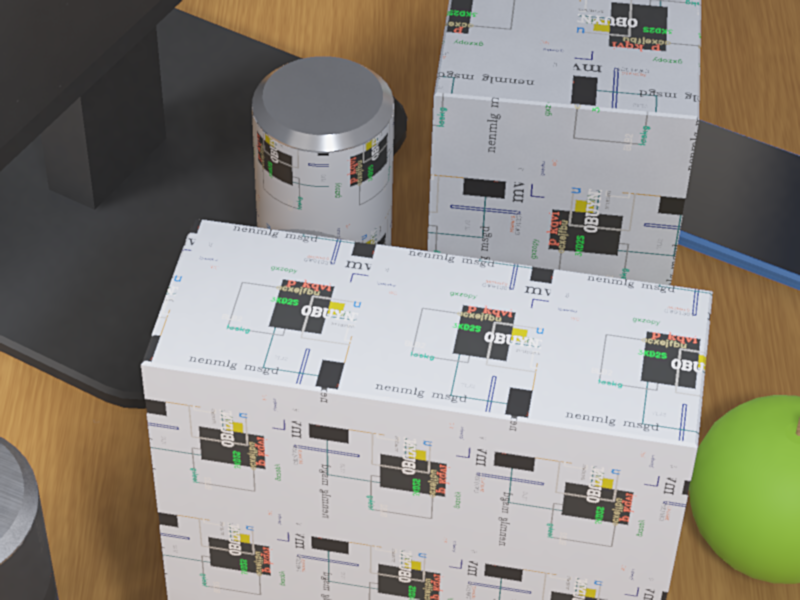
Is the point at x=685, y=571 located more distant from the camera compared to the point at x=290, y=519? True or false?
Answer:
True
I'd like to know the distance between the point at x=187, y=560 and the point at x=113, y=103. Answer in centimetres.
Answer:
29.2
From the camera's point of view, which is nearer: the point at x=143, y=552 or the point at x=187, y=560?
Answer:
point at x=187, y=560
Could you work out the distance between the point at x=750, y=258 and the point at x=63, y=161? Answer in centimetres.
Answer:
30.2
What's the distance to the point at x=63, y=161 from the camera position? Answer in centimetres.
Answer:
86.0
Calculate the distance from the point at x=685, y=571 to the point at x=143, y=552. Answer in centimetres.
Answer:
20.7
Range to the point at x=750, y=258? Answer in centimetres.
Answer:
86.1
